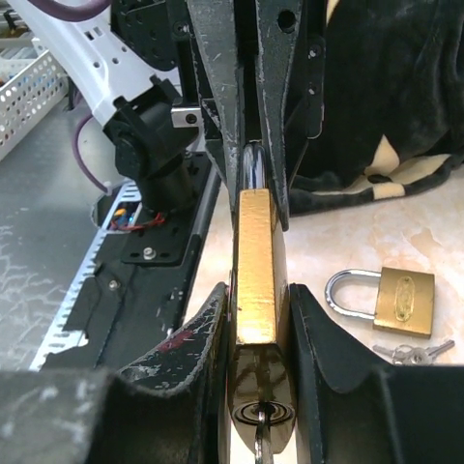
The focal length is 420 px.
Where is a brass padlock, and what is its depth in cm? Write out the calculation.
Pixel: (404, 308)
Edges: (326, 290), (433, 306)
Apparent size = sqrt((433 - 326)^2 + (306 - 290)^2) = 108 px
True size: about 10.0 cm
Depth = focal length * true size / apparent size = 420 * 10.0 / 108 = 38.9 cm
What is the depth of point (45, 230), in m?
0.514
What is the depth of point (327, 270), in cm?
43.5
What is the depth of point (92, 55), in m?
0.384
